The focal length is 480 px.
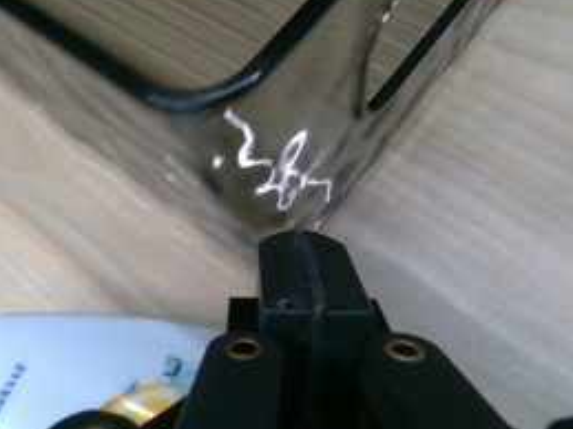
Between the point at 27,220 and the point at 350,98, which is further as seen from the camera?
the point at 27,220

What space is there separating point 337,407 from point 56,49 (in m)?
0.071

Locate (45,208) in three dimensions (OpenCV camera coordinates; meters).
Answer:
(-0.076, -0.002, 0.145)

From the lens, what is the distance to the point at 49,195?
147 millimetres

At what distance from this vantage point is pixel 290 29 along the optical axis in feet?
0.209

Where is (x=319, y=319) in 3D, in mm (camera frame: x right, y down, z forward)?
(5, 17, 76)

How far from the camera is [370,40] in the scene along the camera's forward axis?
85 millimetres

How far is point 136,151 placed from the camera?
99mm

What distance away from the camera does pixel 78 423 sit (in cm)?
5.7

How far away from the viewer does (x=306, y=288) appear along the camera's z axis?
0.082m

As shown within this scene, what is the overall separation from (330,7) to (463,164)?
8.4 cm

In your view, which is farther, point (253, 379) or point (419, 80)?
point (419, 80)

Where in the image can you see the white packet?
(56,401)

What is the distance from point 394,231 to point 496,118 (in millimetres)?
45

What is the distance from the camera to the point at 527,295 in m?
0.122

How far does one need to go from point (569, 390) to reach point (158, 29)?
0.533ft

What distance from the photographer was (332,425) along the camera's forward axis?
7.8 cm

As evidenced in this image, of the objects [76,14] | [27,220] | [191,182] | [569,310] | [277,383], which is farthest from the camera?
[76,14]
